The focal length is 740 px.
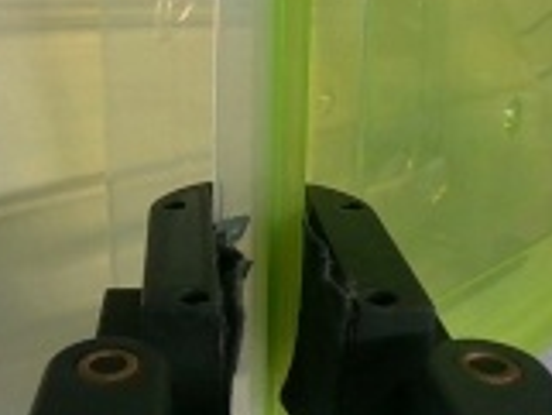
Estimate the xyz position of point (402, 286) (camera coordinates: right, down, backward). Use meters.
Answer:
(0.013, 0.009, -0.083)

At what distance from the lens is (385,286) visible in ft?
0.270

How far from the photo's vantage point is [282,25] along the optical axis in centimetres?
9.1

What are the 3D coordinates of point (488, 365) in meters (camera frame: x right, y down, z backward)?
(0.021, 0.016, -0.076)

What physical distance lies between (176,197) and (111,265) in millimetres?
62

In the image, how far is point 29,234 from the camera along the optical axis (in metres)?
0.153

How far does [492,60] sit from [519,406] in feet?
0.458

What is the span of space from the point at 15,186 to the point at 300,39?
0.074 metres

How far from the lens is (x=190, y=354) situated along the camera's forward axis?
7.6 centimetres

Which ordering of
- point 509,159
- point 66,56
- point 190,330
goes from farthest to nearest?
point 509,159
point 66,56
point 190,330

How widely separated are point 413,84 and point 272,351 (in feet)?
0.366

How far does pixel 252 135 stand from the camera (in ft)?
0.306

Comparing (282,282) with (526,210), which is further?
(526,210)

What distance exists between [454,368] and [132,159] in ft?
0.328

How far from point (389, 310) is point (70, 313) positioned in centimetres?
9.5

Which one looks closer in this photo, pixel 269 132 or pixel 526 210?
pixel 269 132

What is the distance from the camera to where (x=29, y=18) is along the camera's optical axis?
0.511ft

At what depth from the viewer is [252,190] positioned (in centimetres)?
9.5

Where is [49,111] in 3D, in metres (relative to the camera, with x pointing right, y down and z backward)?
(-0.048, -0.020, -0.152)

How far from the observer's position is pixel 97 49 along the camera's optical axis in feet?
0.549

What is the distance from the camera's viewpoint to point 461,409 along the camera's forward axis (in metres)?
0.067

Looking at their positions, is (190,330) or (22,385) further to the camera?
(22,385)

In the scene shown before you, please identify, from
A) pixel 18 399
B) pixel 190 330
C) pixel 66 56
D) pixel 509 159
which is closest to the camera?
pixel 190 330
